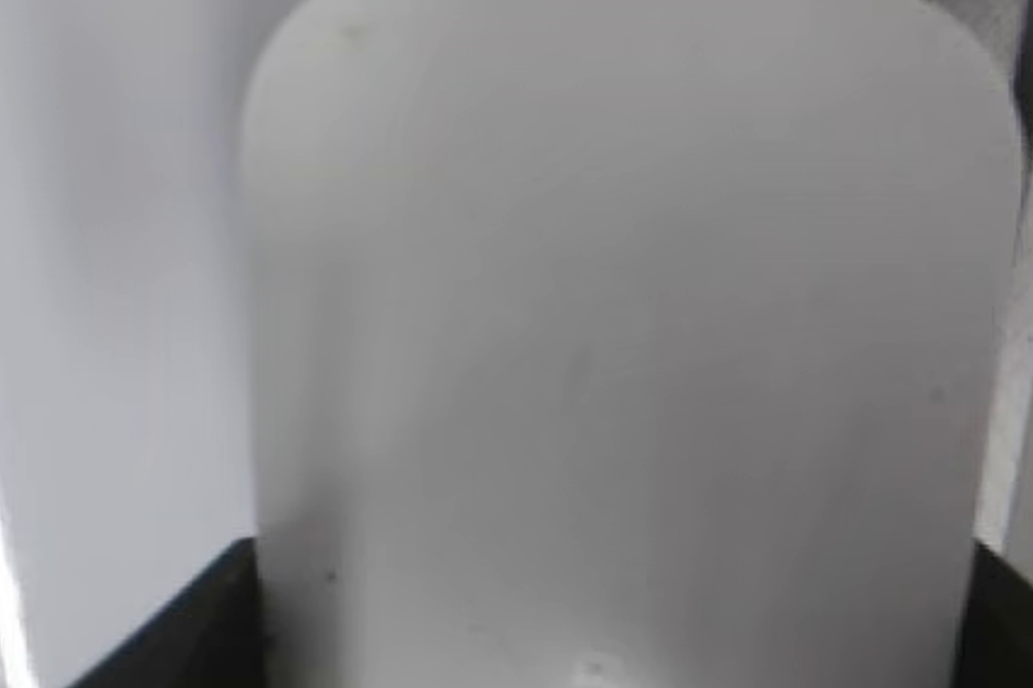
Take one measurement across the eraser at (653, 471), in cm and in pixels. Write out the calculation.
Physical size ≈ 6.0 cm
Edge pixels: (258, 471), (978, 471)
Apparent size = 978 - 258 = 720 px
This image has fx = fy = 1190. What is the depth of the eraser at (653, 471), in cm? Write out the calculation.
Depth = focal length × physical size / apparent size = 1190 × 6.0 / 720 = 9.9 cm
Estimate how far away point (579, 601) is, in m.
0.103
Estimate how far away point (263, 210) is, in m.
0.096
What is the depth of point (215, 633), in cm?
9.5
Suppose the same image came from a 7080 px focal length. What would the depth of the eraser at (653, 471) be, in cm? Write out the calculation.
Depth = focal length × physical size / apparent size = 7080 × 6.0 / 720 = 59.0 cm
